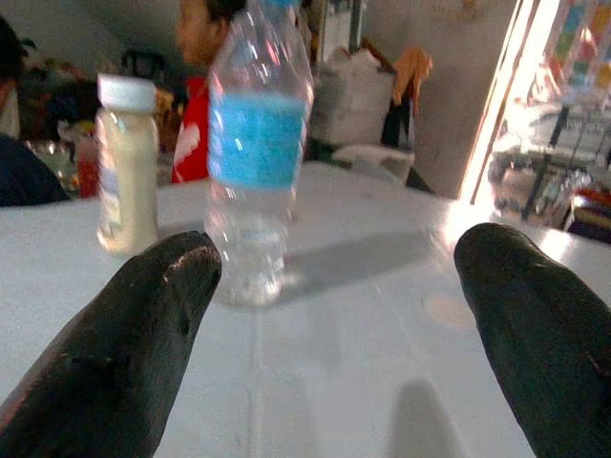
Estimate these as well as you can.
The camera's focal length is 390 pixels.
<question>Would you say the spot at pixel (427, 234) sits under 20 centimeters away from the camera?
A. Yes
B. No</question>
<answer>B.</answer>
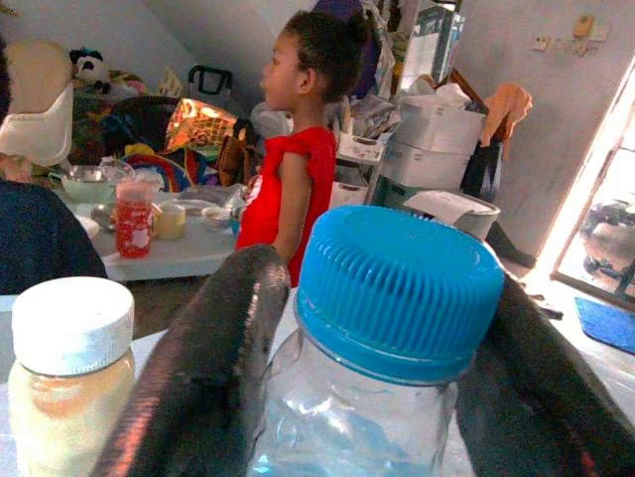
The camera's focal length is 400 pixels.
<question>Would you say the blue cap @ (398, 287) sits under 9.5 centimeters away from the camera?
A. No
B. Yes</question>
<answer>B.</answer>
